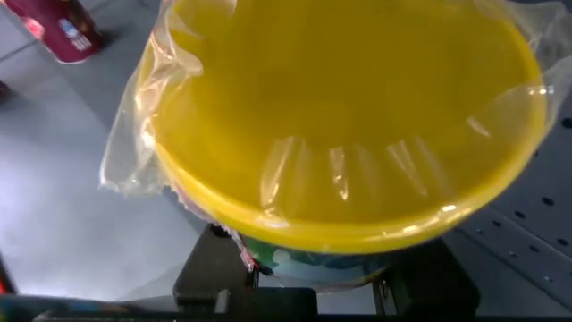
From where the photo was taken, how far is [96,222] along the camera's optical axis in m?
0.27

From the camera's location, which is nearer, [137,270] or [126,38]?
[137,270]

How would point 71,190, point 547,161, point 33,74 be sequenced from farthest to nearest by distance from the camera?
point 33,74 > point 71,190 > point 547,161

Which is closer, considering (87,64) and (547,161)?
(547,161)

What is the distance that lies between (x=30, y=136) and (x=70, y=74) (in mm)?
95

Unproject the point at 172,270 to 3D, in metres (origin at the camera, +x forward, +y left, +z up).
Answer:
(0.241, 0.093, -0.090)

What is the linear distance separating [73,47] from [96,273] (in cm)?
27.5

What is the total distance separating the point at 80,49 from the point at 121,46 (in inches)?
1.89

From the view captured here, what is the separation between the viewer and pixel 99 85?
357 millimetres

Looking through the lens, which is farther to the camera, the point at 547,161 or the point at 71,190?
the point at 71,190

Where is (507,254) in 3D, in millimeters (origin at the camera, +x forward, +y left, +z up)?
(206, -155, -66)

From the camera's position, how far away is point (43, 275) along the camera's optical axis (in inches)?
9.66

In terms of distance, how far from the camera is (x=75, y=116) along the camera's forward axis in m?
0.34

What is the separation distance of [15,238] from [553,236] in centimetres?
40.5

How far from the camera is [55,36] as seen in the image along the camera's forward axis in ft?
1.09

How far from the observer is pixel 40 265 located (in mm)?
249

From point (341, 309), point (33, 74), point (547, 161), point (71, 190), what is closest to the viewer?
point (547, 161)

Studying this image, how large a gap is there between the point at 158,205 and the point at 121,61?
21.9 cm

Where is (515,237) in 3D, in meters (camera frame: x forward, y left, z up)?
(0.190, -0.148, -0.049)

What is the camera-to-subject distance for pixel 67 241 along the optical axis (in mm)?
259

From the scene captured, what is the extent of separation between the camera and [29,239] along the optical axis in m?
0.26

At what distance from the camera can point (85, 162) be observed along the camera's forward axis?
0.30m

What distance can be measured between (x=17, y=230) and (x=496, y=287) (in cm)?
40.1
